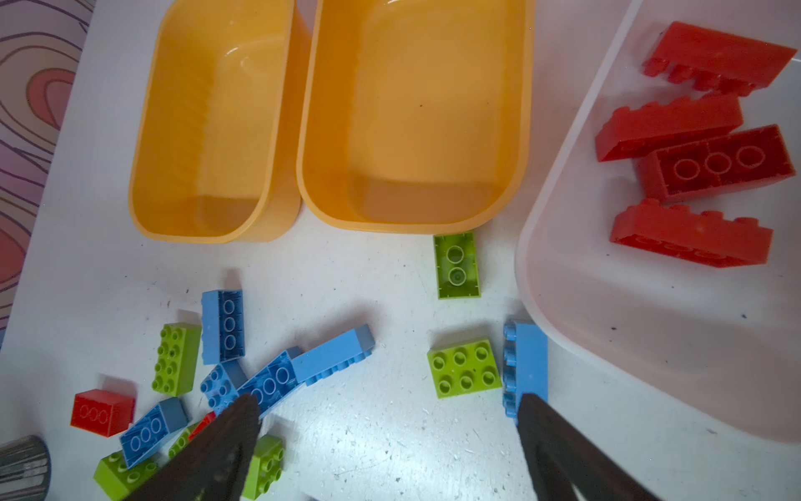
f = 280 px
Q1. Tapping the red lego at (696, 53) on its left side as the camera sees it: will that move the red lego at (696, 53) away from the green brick at (463, 364)?
A1. yes

Q2. A mislabeled point sits on the red lego at (696, 53) although it was supposed to mark the green brick at (463, 364). Is the mistake an offset to the right or left?
A2. right

Q3. If the goal is to get the white container at (696, 327) nearer the photo's vertical midline, should I tap its left or right side?
A3. right

